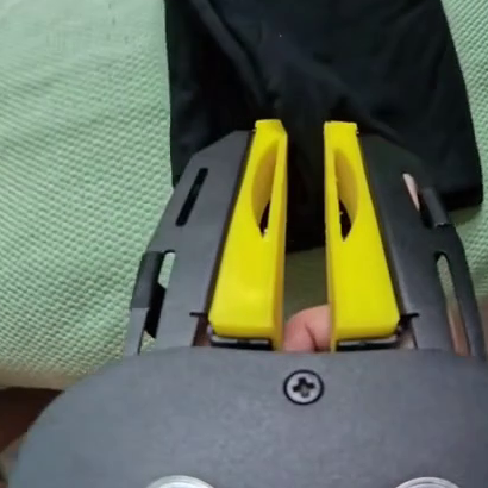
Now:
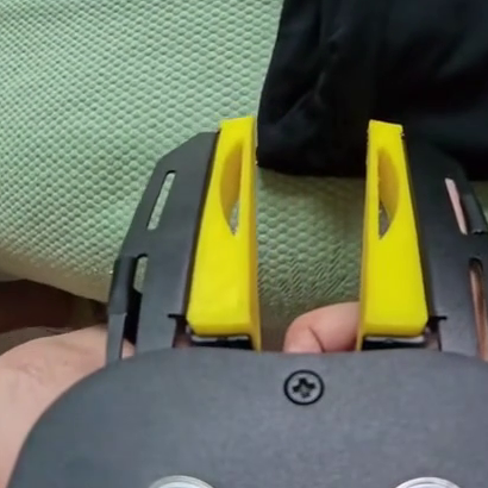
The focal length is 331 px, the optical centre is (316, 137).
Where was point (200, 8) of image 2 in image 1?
[109, 134]
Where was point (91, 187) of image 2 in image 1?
[61, 307]
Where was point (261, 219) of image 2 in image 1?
hidden
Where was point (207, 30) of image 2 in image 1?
[119, 153]
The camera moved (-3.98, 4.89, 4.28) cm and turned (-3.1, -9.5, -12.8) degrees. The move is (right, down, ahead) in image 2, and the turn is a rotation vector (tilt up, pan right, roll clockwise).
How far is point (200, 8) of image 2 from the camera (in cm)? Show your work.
Same point in image 1: (109, 134)
Lens distortion: too large to triangulate
Estimated depth: about 24.4 cm
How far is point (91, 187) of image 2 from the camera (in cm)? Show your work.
Same point in image 1: (61, 307)
Lens distortion: too large to triangulate
Estimated depth: about 21.5 cm
